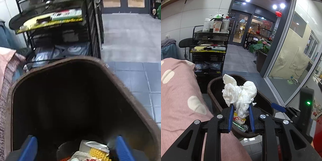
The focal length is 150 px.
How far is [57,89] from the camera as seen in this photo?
14.13 inches

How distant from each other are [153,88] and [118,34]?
5.305 feet

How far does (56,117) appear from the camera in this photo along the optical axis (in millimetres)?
404

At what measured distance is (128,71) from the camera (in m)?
1.386

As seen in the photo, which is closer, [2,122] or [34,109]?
[2,122]

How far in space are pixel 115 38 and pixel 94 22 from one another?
1520mm

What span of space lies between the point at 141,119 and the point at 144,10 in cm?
433.7

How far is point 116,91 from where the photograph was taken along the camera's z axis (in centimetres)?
25.7

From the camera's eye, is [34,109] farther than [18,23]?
No

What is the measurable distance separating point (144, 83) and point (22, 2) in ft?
3.655

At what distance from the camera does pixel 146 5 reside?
3.441 m

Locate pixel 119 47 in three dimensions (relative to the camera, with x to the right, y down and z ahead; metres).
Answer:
(0.576, -0.507, 2.069)

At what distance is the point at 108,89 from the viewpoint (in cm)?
29.3

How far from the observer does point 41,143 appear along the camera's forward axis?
0.356 metres

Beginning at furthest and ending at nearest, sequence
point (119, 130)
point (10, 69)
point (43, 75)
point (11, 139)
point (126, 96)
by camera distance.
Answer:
point (10, 69) > point (43, 75) > point (119, 130) > point (126, 96) > point (11, 139)

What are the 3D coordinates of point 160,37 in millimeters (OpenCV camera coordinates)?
(1422, -817, 2239)

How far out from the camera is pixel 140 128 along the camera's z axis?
194 millimetres

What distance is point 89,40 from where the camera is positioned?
0.737m

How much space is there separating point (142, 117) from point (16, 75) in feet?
1.271

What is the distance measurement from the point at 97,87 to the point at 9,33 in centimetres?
118.1

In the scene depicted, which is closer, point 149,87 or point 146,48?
point 149,87

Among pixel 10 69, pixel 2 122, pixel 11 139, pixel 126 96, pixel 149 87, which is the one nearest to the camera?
pixel 11 139

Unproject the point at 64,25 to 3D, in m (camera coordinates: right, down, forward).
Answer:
(-0.082, -0.289, 0.719)
